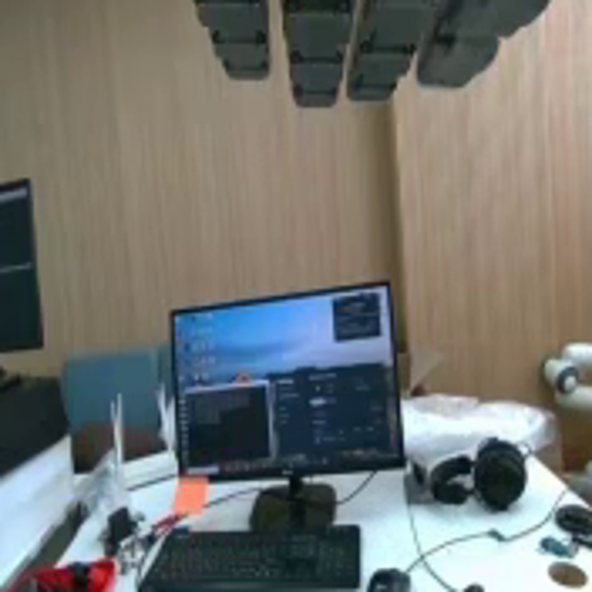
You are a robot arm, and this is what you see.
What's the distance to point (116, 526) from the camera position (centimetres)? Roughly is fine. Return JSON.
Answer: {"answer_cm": 108}
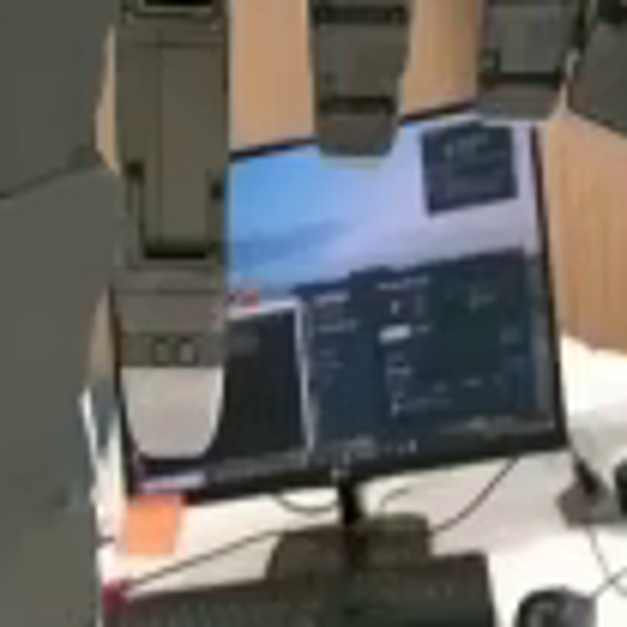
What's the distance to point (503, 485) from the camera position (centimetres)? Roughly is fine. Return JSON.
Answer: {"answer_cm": 118}
